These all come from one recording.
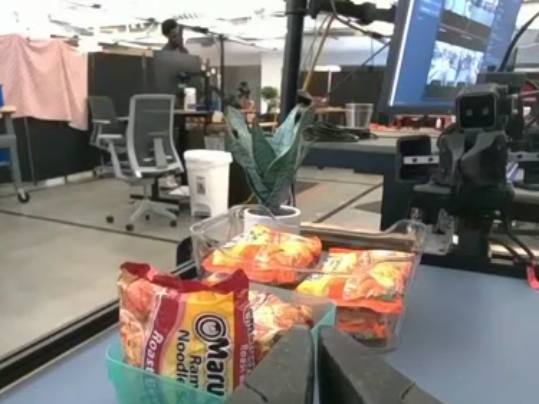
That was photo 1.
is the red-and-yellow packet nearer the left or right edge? left
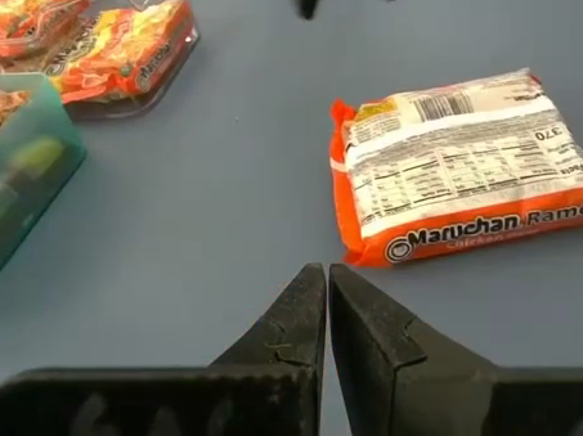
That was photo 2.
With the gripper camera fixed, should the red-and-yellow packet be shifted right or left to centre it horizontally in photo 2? left
